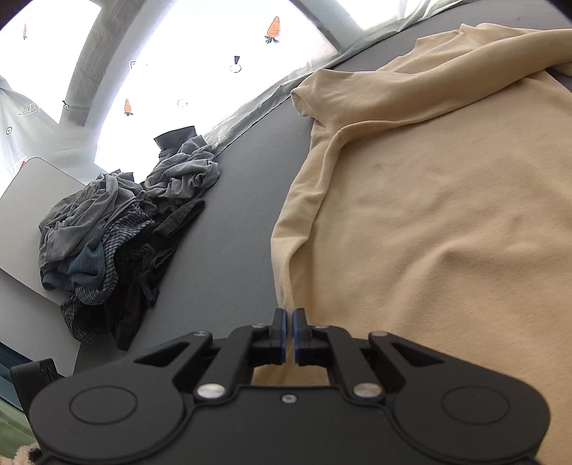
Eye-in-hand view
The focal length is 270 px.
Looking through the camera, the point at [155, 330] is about 41.2 centimetres away.
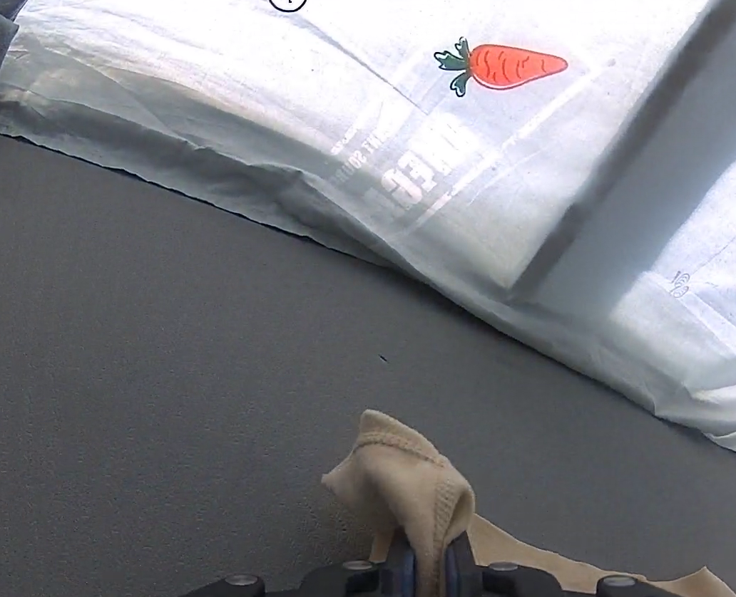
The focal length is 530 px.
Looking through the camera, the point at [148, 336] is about 23.5 centimetres away.
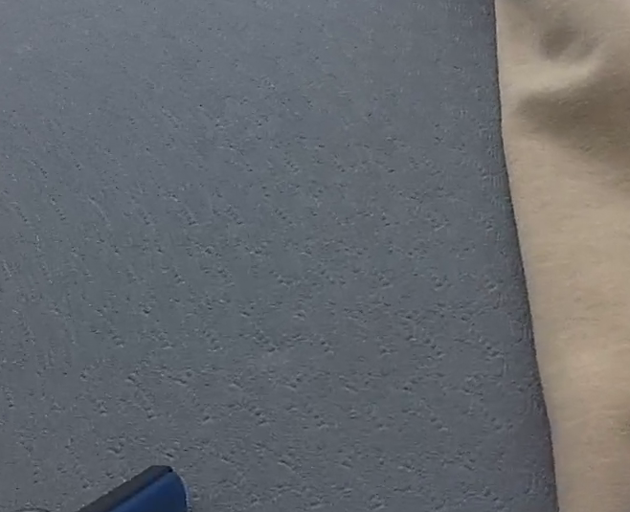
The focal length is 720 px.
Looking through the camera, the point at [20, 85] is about 24.8 centimetres away.
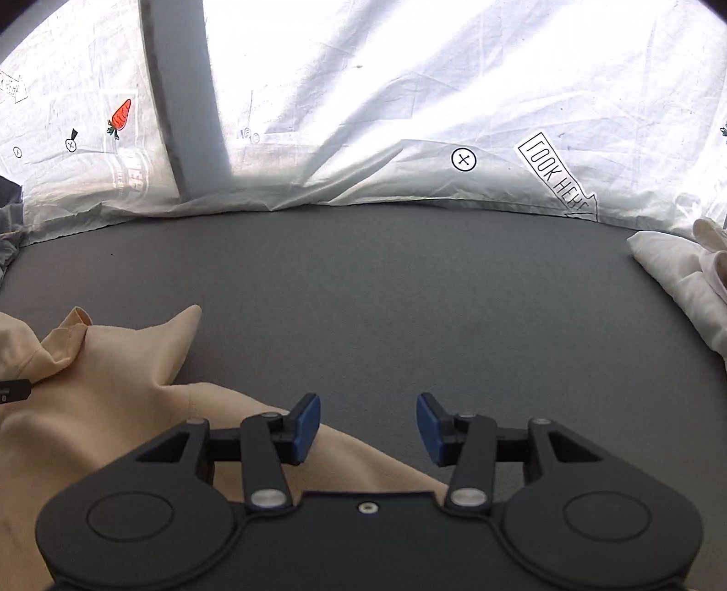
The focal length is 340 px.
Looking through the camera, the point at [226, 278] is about 28.2 centimetres away.
